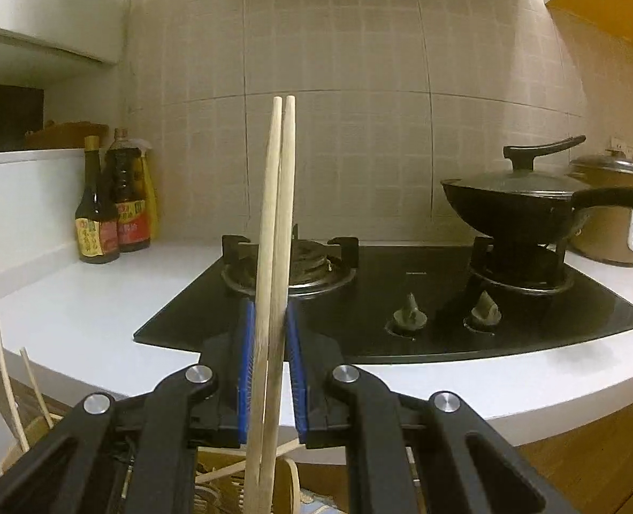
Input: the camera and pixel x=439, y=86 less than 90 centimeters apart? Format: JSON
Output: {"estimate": true}
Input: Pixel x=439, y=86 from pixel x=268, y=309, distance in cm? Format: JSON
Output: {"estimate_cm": 78.3}
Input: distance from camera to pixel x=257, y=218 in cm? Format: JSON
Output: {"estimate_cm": 80.3}
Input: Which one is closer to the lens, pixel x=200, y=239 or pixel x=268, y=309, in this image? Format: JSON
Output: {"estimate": "pixel x=268, y=309"}
